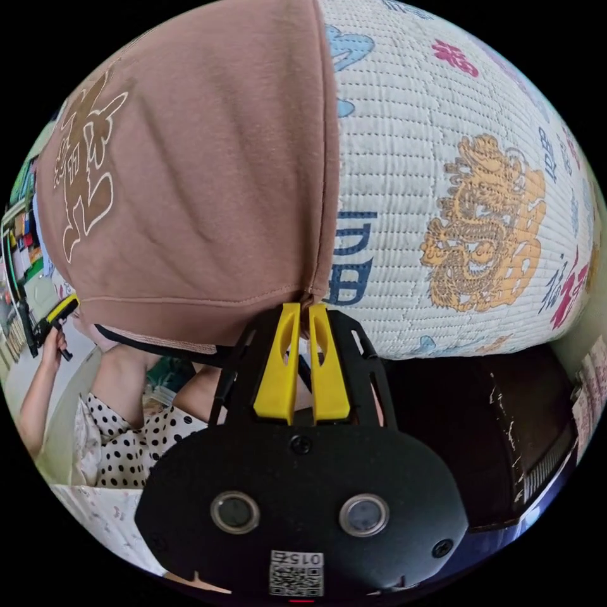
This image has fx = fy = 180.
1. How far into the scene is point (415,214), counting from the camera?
approx. 13.7 cm
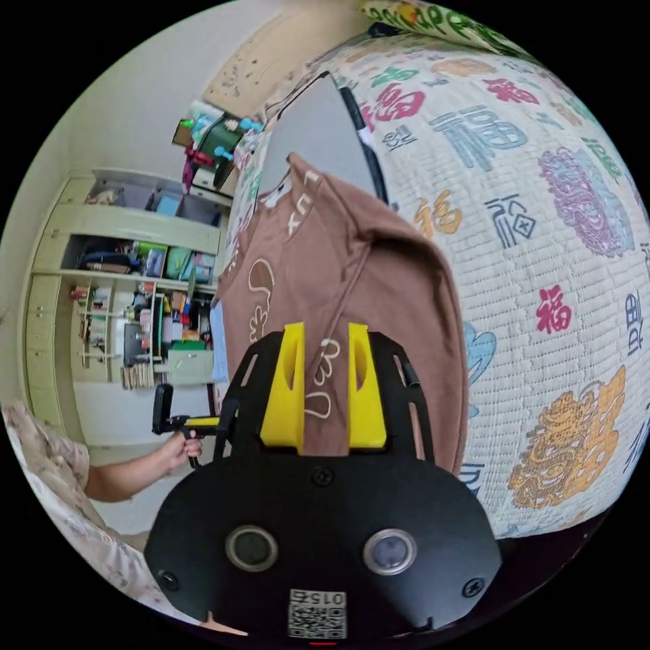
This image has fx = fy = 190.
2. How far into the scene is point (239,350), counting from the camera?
approx. 72.1 cm
